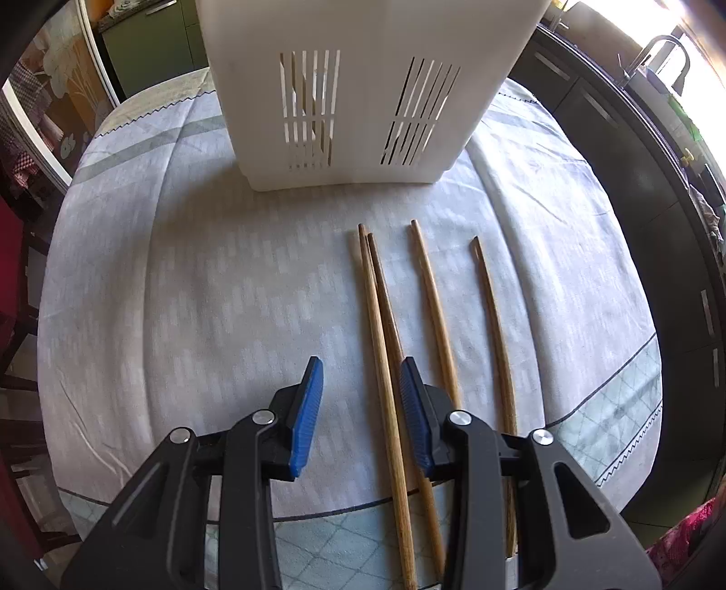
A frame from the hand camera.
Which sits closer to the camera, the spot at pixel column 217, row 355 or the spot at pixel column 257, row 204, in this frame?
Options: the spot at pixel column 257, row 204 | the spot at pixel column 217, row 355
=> the spot at pixel column 217, row 355
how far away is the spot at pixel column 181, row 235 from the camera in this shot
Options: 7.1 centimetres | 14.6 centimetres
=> 14.6 centimetres
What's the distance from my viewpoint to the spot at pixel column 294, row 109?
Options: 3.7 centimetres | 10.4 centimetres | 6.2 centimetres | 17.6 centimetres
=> 10.4 centimetres
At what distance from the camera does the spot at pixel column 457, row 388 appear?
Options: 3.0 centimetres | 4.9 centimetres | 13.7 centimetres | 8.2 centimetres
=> 13.7 centimetres
